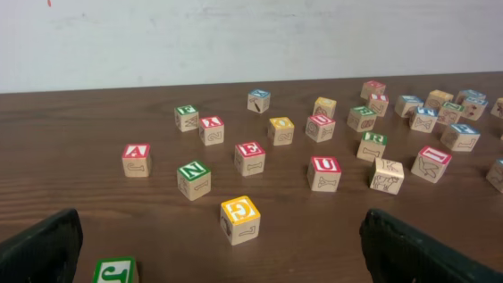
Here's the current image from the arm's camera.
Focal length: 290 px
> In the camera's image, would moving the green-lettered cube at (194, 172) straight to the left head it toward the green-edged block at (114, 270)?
yes
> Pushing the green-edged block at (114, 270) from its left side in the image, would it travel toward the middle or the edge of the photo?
the middle
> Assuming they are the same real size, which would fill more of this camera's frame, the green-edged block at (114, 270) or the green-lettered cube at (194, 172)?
the green-edged block
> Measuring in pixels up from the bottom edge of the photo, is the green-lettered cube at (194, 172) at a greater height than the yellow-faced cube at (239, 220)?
yes
